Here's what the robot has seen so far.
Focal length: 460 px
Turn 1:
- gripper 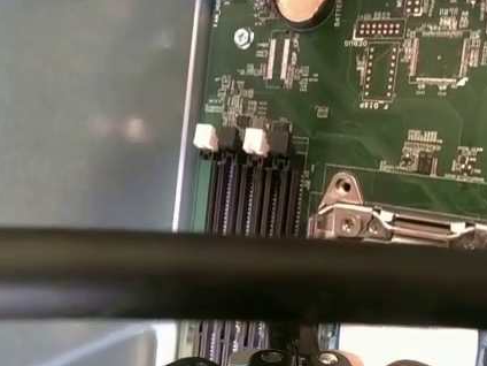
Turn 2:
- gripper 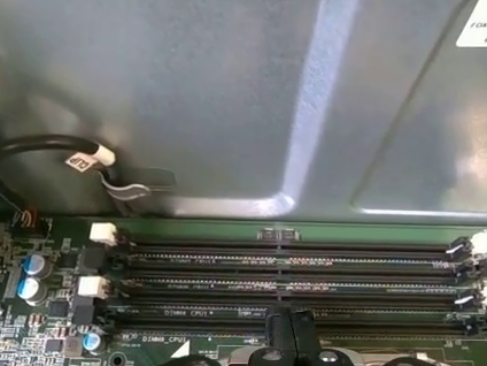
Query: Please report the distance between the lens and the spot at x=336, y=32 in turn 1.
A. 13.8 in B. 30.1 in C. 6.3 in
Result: C
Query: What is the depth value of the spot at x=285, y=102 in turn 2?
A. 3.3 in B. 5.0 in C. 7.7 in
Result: B
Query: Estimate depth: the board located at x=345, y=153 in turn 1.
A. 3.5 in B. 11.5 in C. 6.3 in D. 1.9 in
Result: C
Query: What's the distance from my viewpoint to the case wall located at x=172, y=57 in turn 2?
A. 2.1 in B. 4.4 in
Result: B
